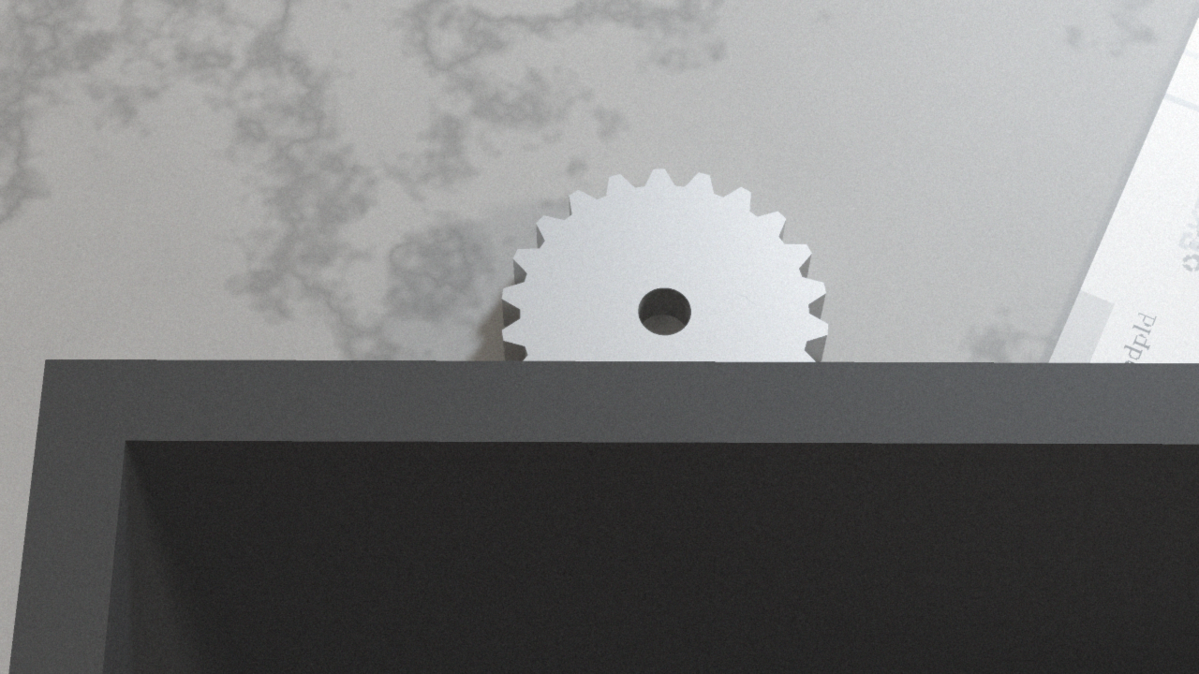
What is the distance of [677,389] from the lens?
9.24 inches

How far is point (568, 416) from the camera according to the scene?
0.766 ft

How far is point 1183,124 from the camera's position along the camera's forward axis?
387mm

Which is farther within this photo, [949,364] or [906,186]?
[906,186]

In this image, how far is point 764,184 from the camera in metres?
0.382

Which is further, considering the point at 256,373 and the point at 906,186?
the point at 906,186

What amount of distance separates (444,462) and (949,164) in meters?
0.170

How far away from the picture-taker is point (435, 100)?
389 millimetres

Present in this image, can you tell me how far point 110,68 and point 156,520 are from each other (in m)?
0.161

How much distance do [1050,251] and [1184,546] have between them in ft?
0.408

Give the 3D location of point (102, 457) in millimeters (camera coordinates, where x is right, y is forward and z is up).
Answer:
(-50, 231, -12)

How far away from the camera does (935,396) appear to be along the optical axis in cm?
23.4

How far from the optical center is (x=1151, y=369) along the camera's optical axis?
23.6 centimetres

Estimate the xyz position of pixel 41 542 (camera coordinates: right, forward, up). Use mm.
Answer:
(-55, 227, -20)

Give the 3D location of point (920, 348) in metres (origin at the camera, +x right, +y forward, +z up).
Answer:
(0.052, 0.370, -0.002)

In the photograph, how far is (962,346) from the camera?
37.0 centimetres

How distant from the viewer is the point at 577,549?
0.261 metres

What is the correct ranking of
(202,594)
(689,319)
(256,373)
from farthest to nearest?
(689,319)
(202,594)
(256,373)

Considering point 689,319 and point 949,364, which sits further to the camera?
point 689,319

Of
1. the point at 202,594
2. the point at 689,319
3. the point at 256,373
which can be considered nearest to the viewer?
the point at 256,373

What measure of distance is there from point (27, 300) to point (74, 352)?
0.041 feet
